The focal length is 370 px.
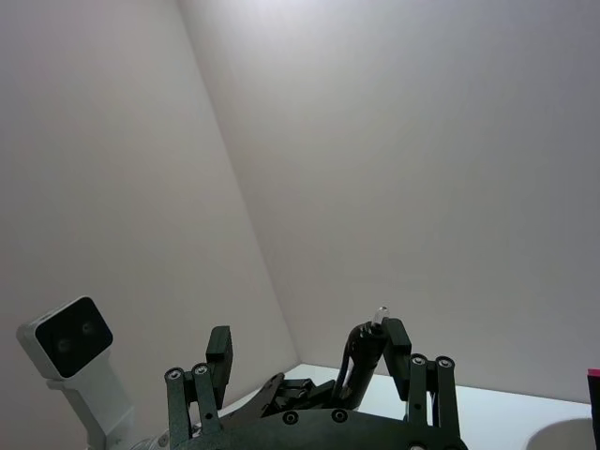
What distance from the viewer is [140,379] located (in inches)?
27.03

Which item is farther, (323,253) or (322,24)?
(323,253)

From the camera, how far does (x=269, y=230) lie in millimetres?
892

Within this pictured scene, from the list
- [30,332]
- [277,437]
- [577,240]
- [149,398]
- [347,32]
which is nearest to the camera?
[277,437]

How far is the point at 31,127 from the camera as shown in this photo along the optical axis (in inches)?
25.08

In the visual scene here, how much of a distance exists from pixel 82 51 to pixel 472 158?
2.380 feet

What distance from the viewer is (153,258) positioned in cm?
73.4

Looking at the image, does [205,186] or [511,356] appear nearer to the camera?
[511,356]

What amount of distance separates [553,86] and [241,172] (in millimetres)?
672

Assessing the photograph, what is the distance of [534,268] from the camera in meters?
0.460

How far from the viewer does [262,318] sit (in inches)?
34.88

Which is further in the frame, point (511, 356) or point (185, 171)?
point (185, 171)

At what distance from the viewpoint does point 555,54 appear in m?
0.389

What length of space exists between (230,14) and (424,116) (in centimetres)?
51.2

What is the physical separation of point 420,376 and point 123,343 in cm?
67.6

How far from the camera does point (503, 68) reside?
42.9cm

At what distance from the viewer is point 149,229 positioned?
2.424 ft

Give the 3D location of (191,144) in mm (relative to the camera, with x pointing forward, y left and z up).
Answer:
(832, 239, 182)

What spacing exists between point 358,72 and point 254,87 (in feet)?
0.931

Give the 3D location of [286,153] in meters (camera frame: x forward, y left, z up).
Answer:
(0.768, 0.024, 0.150)

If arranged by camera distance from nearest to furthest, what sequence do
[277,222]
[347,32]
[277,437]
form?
[277,437] → [347,32] → [277,222]

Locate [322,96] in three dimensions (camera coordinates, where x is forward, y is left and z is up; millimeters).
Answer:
(651, -44, 228)

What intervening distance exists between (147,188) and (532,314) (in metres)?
0.694
